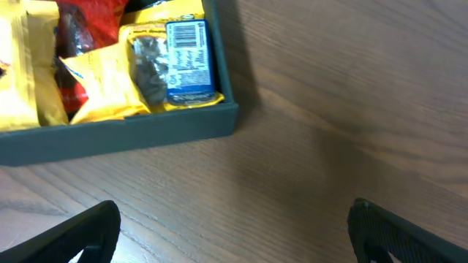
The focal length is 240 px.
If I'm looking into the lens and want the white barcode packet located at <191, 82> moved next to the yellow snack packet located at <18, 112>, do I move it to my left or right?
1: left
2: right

2

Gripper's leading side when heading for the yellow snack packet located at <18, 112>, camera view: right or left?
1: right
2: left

2

